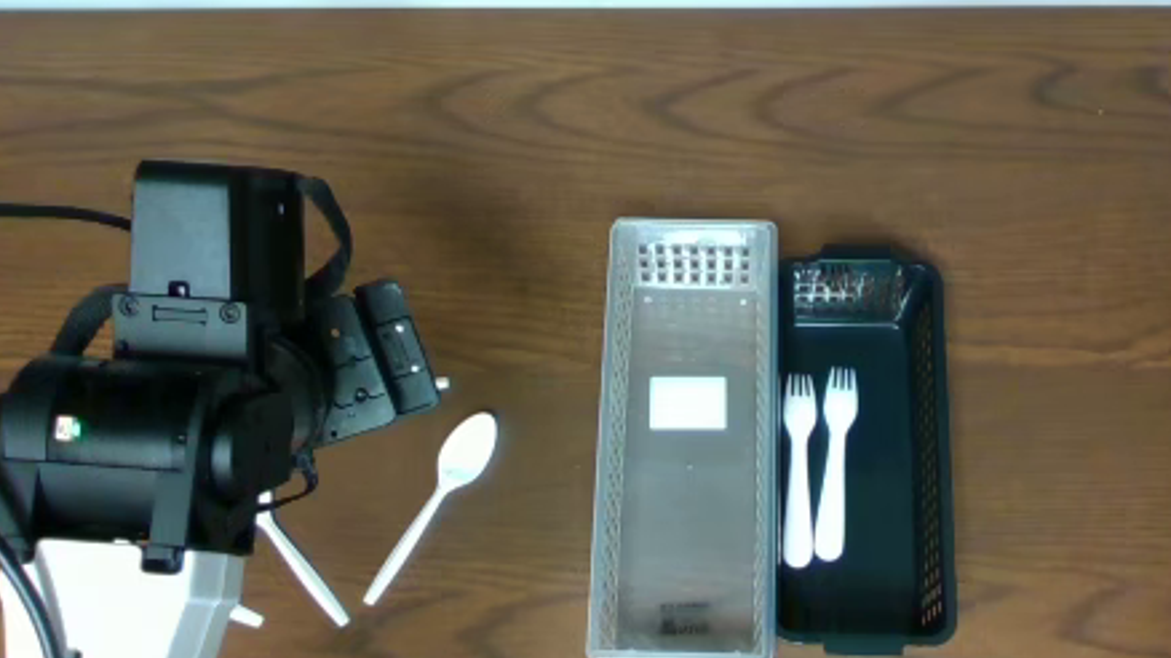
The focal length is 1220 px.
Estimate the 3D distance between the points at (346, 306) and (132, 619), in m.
0.22
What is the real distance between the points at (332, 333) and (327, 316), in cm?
0.8
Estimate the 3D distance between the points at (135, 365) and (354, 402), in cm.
17.2
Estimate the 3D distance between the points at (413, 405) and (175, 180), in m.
0.19
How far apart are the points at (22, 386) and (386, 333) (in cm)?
21.1
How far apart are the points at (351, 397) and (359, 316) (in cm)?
3.8
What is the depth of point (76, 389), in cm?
40.1
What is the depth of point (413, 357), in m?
0.60
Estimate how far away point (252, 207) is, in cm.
46.1
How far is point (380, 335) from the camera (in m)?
0.60
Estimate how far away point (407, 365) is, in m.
0.60
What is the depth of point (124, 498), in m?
0.39
